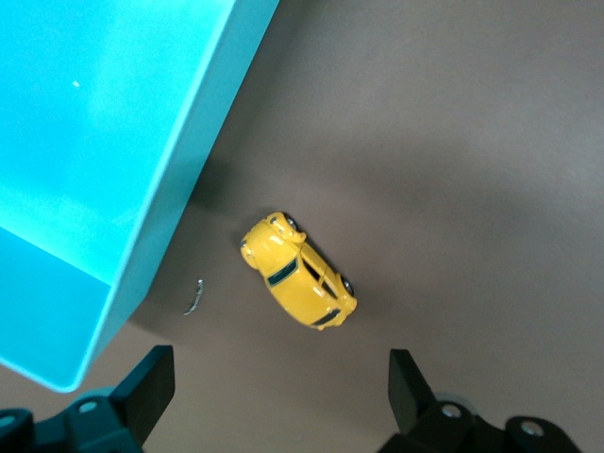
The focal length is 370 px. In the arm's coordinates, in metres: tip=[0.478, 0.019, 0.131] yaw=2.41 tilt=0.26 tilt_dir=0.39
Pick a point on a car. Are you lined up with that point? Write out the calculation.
Car: at (299, 282)
Spot straight below the gripper: (308, 262)
Offset right in the picture: about -0.006 m
Offset up in the picture: about -0.012 m
Picture right, in the arm's axes = (cos(yaw), sin(yaw)) = (cos(2.41), sin(2.41)) = (-0.744, 0.668)
Picture up, in the arm's axes = (-sin(yaw), cos(yaw)) = (-0.668, -0.744)
Move = offset right * picture right + offset up * picture up = -0.006 * (-0.744, 0.668) + (-0.012) * (-0.668, -0.744) = (0.012, 0.005) m
New position = tip + move = (0.478, 0.019) + (0.012, 0.005) = (0.490, 0.024) m
Distance to move = sqrt(0.012^2 + 0.005^2) = 0.013 m
Lined up (within 0.02 m)? 0.013 < 0.02, so yes
